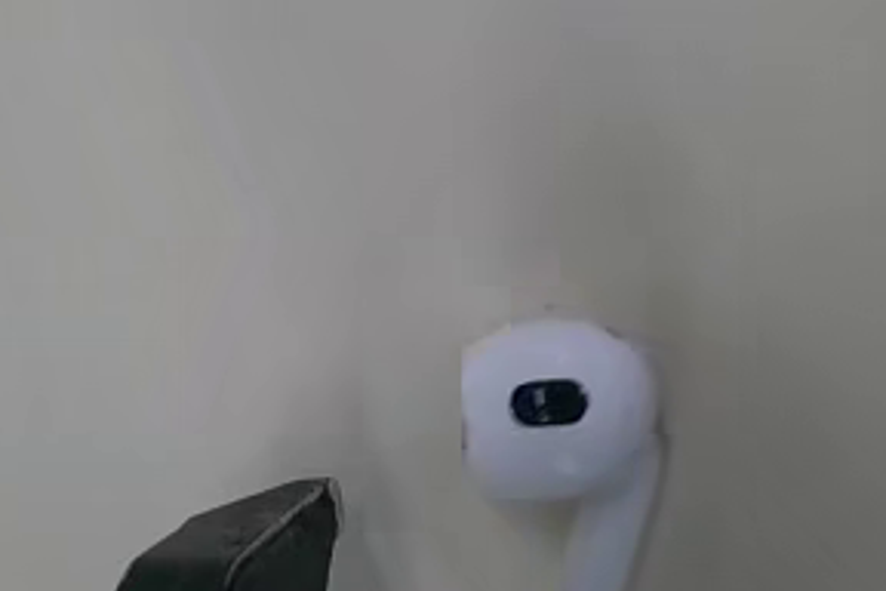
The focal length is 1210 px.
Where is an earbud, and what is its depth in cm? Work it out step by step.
Position in the image: (555, 392)
Endpoints: (487, 492), (655, 481)
Size in pixels = √((655 - 487)² + (492 - 481)²) = 168 px
True size ≈ 1.5 cm
Distance from the camera = focal length × true size / size in pixels = 1210 × 1.5 / 168 = 10.8 cm
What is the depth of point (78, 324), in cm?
10.4
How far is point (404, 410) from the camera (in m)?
0.105
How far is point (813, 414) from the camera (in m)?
0.105
